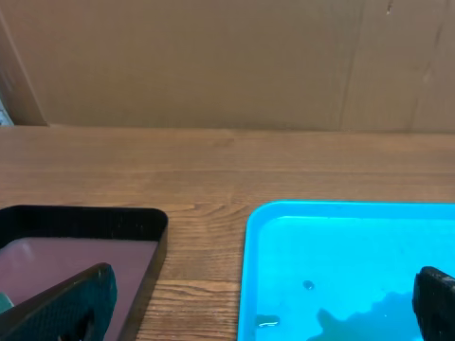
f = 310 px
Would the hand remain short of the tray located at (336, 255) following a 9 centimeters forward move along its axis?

yes

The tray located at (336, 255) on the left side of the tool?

no

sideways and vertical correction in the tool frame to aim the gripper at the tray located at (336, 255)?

right: 7.6 centimeters and down: 15.1 centimeters

